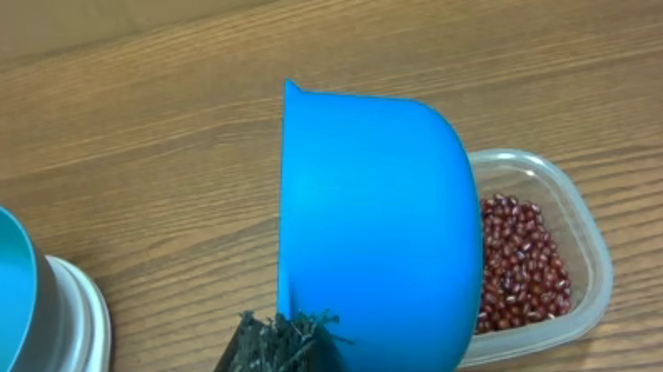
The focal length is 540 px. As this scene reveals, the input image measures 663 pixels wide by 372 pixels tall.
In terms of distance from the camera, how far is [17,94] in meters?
0.52

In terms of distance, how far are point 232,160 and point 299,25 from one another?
16.3 cm

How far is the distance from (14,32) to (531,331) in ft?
1.77

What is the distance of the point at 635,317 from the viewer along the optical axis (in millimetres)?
345

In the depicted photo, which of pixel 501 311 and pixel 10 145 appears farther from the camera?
pixel 10 145

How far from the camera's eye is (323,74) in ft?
1.59

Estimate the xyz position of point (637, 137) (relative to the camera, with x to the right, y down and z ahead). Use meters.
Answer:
(0.225, -0.036, 0.411)

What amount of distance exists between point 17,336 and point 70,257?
0.08 m

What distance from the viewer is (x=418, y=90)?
46.0 cm

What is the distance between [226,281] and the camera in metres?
0.39

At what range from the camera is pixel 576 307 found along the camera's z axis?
0.29 m

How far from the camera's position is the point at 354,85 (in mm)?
472

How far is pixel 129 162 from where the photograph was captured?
458 millimetres

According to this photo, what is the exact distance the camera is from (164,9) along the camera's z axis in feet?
1.74

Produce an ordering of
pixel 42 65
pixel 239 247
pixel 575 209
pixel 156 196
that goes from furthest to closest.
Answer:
pixel 42 65 > pixel 156 196 > pixel 239 247 > pixel 575 209

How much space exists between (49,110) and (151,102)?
0.11 m

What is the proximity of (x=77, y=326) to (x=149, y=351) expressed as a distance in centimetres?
5.2

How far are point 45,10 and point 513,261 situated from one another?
48.2 cm

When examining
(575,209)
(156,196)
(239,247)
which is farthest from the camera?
(156,196)

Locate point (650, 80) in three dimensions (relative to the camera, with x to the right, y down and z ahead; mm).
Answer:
(251, -83, 436)

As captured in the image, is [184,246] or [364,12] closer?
[184,246]

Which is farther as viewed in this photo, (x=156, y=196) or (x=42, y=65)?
(x=42, y=65)

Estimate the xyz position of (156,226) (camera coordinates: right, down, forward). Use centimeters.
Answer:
(-13.8, 3.1, 42.1)
